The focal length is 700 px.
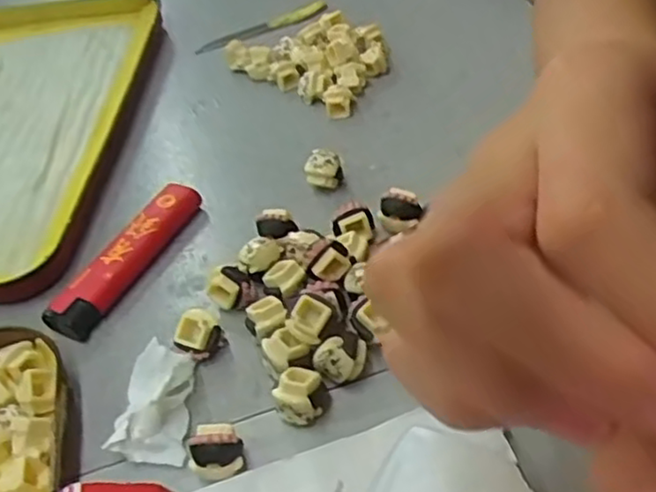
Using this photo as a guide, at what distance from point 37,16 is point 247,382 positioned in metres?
0.307

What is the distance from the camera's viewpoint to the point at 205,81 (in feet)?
1.242

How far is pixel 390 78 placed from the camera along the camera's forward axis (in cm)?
35.4

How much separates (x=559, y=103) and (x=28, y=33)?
1.313 feet

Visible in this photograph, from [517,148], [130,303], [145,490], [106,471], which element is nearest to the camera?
[517,148]

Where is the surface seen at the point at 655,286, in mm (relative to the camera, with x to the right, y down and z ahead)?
(48, 6, 103)

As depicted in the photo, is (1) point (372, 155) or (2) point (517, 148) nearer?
(2) point (517, 148)

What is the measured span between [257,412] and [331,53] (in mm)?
190

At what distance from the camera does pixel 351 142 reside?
0.322m

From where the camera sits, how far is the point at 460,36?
35.6 cm

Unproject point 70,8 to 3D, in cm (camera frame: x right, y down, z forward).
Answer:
(-15.7, -14.5, 42.8)

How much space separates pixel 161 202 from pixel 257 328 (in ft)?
0.279

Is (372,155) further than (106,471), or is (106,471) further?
(372,155)

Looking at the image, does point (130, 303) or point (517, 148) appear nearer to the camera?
point (517, 148)

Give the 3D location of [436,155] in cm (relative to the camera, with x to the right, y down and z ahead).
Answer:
(4.8, -4.0, 31.2)

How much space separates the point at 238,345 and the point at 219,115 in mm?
147

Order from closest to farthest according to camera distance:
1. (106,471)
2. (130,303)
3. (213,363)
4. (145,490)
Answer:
1. (145,490)
2. (106,471)
3. (213,363)
4. (130,303)

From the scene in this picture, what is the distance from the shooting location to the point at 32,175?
1.110 feet

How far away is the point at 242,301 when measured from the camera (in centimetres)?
25.5

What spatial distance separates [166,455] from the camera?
21.9cm

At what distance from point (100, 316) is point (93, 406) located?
3.7 cm

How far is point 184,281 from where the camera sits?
276 millimetres

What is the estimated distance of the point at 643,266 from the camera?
0.343 feet
